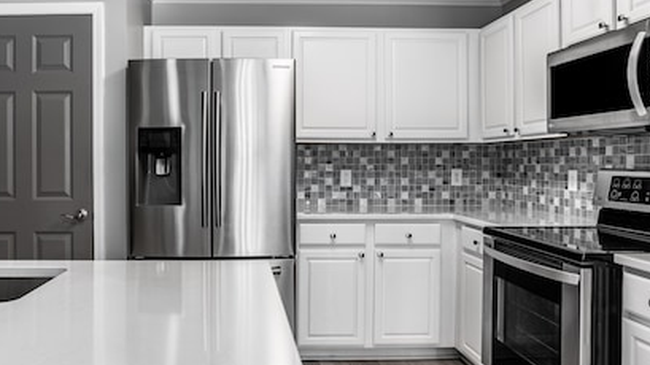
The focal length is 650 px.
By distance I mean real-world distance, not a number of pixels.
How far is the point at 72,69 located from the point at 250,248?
1380 millimetres

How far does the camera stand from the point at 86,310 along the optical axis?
1389 millimetres

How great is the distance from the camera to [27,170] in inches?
134

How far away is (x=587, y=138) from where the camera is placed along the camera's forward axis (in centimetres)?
360

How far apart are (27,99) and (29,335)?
257 centimetres

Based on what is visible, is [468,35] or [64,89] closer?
[64,89]

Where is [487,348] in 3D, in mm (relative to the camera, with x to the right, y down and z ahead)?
(749, 772, 3194)

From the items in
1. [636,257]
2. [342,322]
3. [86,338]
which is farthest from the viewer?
[342,322]

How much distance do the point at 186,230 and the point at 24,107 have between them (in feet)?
3.66

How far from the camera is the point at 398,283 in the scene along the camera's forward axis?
4083 millimetres

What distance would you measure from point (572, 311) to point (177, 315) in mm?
1547

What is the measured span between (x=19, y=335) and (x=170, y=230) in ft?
7.54

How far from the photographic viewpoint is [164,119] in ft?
11.3

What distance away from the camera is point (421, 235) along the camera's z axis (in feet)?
13.4

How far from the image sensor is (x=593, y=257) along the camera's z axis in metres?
2.32

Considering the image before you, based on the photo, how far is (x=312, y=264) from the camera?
4.01 metres

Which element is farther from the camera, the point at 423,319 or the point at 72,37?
the point at 423,319

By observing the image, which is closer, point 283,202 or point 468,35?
point 283,202

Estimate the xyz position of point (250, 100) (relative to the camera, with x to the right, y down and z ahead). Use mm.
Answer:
(-408, -446, 3510)

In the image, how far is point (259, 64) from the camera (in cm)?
352

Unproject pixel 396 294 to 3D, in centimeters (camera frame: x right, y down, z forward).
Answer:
(43, 68, 409)

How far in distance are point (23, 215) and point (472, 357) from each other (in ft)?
8.60

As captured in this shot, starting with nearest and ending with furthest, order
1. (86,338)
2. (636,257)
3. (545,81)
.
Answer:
(86,338) < (636,257) < (545,81)
